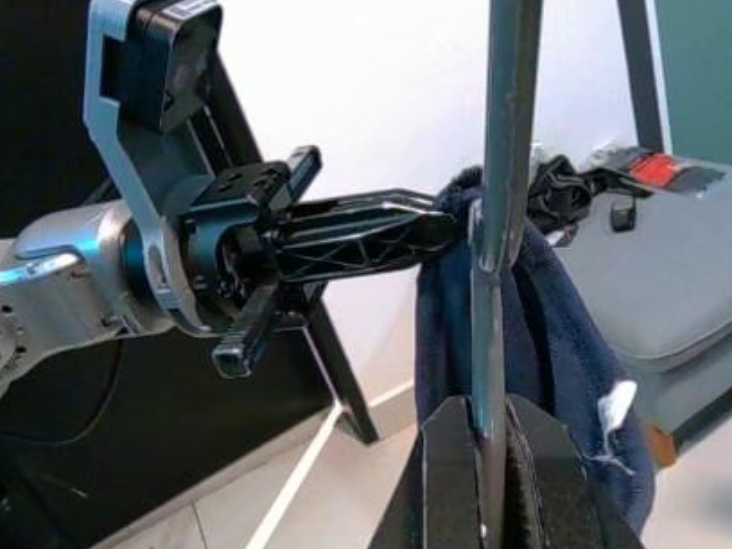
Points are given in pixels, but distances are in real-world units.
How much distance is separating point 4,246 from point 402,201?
180 millimetres

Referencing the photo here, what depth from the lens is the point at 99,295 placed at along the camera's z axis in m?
0.30

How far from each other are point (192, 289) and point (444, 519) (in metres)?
0.23

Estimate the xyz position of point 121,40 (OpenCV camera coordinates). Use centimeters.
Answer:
(-7.8, -7.5, 24.7)

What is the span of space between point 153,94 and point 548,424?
209 mm

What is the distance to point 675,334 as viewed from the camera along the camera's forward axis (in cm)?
96.7

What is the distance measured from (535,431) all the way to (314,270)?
0.648 ft

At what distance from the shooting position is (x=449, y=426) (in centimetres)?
8.6

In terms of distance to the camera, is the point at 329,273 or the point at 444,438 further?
the point at 329,273

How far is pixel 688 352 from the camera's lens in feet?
3.12

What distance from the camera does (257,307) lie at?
0.863ft

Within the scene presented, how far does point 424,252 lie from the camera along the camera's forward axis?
0.25m

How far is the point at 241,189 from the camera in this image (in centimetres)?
28.4

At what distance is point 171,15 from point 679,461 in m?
1.14

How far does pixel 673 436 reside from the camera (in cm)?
118.5

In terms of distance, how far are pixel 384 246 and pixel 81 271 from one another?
126 millimetres

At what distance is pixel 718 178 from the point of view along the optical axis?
1.21 meters

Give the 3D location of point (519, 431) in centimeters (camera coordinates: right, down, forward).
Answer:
(1.8, 1.9, 8.5)

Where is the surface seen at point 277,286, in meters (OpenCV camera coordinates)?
(-0.033, 0.004, 0.278)
